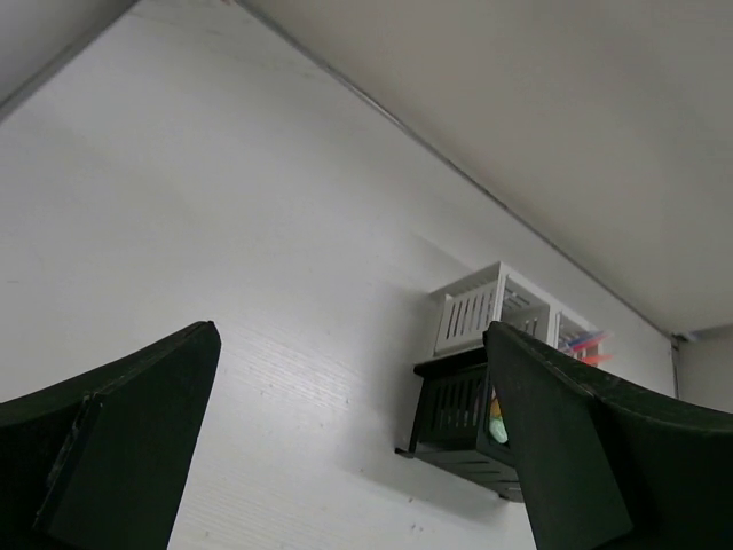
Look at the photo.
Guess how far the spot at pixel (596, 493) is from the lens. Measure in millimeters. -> 79 mm
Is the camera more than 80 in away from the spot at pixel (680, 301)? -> No
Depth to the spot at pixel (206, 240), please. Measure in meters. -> 0.471 m
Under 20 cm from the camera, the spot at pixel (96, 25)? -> No
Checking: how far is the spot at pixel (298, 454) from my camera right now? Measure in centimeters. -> 45.0 cm
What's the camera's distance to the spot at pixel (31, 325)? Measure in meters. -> 0.366 m
